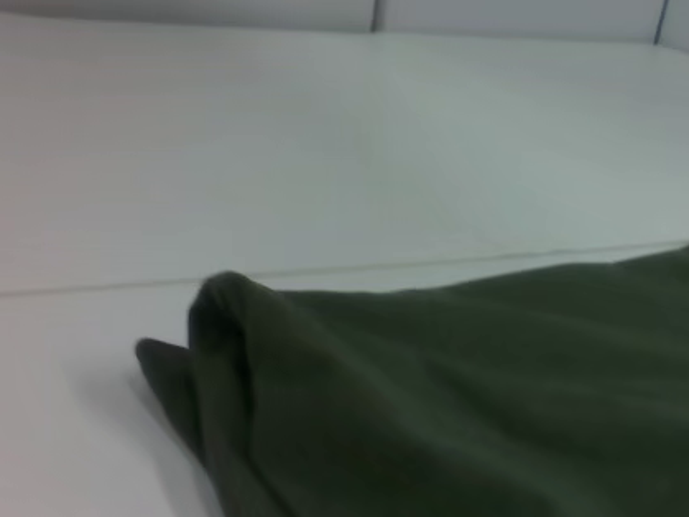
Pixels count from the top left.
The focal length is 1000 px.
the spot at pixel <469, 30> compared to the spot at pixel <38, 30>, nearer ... spot at pixel <38, 30>
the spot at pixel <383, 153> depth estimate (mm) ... 672
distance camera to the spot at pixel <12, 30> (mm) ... 884
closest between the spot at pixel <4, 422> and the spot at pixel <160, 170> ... spot at pixel <4, 422>
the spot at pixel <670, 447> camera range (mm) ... 310
